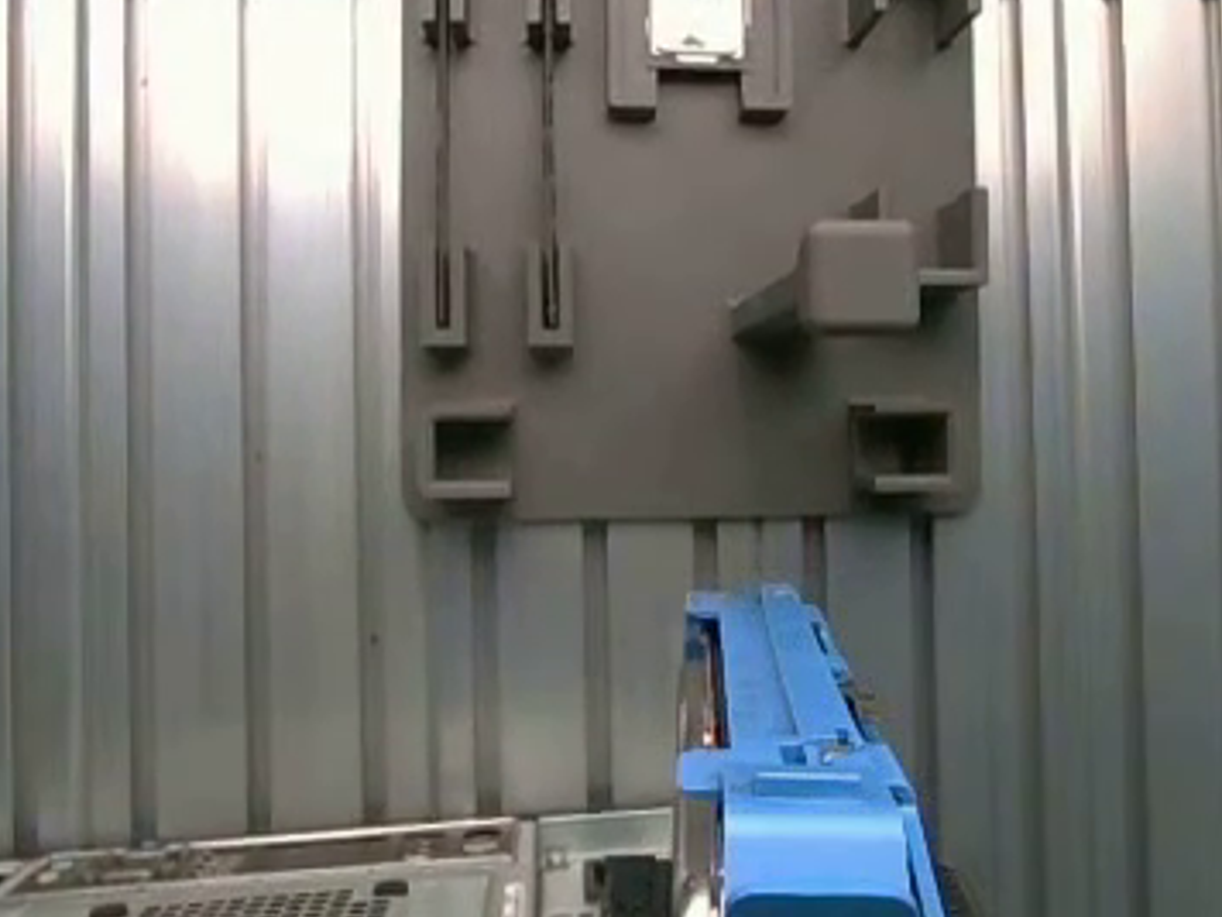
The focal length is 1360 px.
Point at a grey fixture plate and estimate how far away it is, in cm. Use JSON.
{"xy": [609, 393], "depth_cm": 48.1}
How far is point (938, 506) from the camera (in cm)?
49.2
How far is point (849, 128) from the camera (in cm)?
49.2
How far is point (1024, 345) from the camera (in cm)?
50.4
